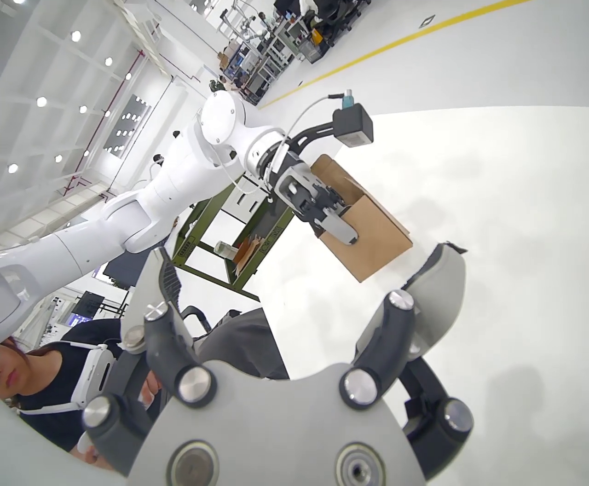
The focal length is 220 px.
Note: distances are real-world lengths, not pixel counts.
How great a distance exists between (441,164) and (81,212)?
6901 millimetres

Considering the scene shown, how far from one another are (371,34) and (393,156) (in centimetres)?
281.4

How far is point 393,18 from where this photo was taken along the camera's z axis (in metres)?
2.067

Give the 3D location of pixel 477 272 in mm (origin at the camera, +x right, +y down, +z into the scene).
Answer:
(237, 51, 260)

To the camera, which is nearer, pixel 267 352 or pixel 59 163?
pixel 267 352

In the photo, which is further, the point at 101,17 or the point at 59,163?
the point at 59,163

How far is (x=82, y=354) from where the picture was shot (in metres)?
0.591

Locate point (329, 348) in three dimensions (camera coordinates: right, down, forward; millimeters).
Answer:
(72, 207, 386)

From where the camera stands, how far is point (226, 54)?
4167 mm

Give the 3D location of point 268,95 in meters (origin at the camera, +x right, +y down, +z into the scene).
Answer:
(-0.404, -2.790, 4.410)

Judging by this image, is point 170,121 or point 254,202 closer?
point 254,202

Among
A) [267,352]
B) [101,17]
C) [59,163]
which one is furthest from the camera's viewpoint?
[59,163]

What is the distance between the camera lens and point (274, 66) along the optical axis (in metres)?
4.238

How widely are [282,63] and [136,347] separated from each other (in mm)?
5318

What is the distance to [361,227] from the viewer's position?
0.889ft

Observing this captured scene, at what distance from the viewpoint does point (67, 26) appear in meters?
3.183

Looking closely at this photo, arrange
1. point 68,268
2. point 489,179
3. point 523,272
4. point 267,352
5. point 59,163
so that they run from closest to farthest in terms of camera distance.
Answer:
1. point 523,272
2. point 489,179
3. point 68,268
4. point 267,352
5. point 59,163

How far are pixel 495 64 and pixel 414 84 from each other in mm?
485

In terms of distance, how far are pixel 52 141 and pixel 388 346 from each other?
6864 mm

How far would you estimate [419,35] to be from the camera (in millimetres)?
1610

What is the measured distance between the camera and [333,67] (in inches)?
104.38

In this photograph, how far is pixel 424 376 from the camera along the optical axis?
0.072m

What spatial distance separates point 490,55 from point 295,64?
399.8 cm
